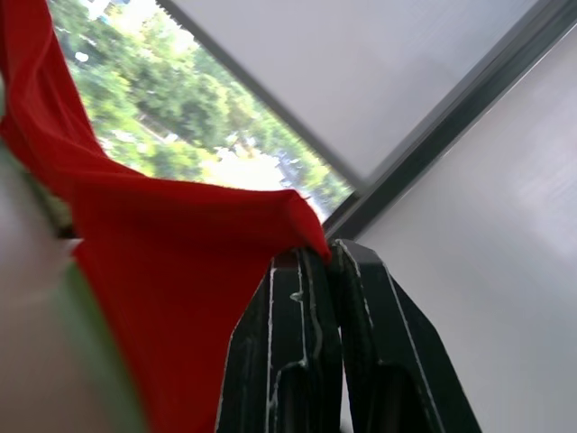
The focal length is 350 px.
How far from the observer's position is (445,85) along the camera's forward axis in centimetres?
68.1

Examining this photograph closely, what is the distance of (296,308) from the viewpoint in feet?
0.22

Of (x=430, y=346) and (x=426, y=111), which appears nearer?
(x=430, y=346)

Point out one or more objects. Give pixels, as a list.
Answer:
- t-shirt (170,270)

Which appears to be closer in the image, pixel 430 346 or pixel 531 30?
pixel 430 346

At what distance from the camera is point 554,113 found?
0.59 metres

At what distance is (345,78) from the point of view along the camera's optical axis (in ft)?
2.33

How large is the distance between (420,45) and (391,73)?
0.07 metres

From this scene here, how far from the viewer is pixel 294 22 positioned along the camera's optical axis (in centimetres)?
70.0

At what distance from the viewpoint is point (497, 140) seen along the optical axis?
0.63 m

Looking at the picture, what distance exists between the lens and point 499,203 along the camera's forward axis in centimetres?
62.4

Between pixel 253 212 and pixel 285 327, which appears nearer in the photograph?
pixel 285 327

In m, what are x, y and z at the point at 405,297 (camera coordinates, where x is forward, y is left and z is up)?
(0.070, -0.023, -0.017)

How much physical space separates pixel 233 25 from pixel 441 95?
0.45 meters

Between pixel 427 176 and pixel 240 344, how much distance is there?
68.3 cm

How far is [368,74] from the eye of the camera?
70.0cm

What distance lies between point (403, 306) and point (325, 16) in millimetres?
741

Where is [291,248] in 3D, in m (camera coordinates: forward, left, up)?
(0.085, -0.001, -0.008)
